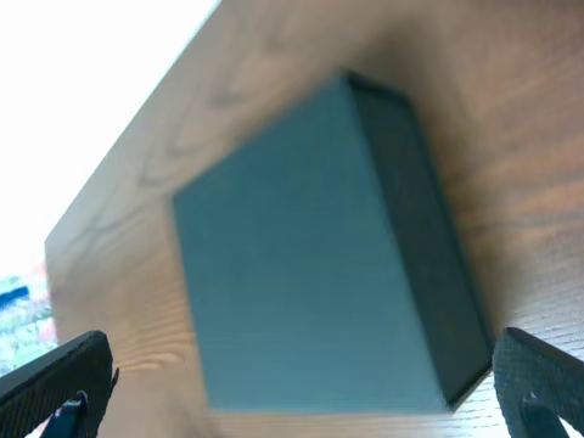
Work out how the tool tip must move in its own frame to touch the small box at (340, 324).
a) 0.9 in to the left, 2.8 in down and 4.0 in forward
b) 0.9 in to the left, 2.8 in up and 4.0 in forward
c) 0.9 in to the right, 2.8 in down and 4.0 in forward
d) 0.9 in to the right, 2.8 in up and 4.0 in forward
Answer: c
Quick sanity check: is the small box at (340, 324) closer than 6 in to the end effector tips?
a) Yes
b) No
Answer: a
